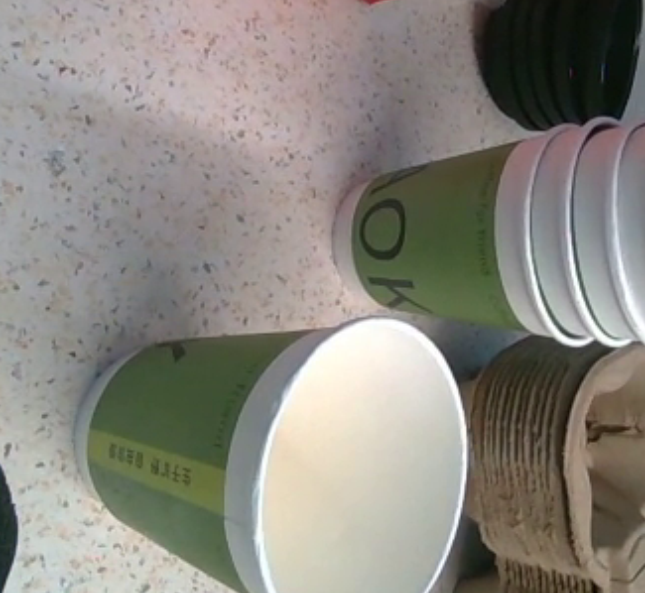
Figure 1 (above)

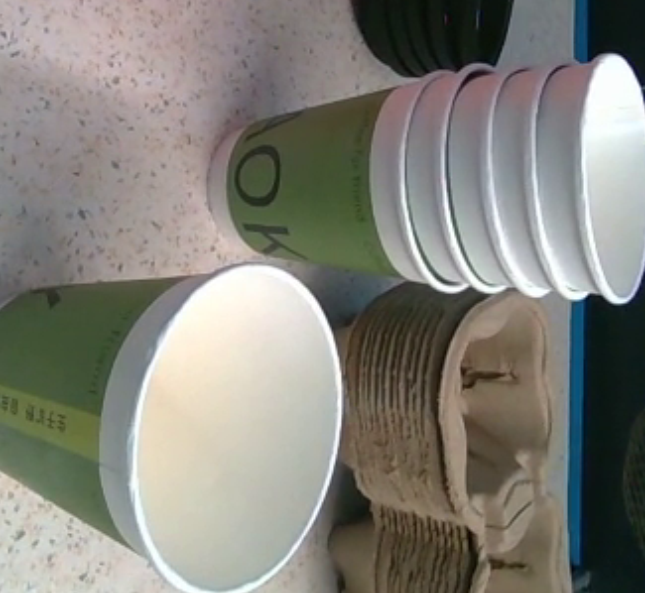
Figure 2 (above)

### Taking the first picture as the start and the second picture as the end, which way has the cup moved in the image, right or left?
left

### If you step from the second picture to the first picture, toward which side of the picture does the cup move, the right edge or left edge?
right edge

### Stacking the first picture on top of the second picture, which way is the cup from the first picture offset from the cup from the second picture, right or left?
right

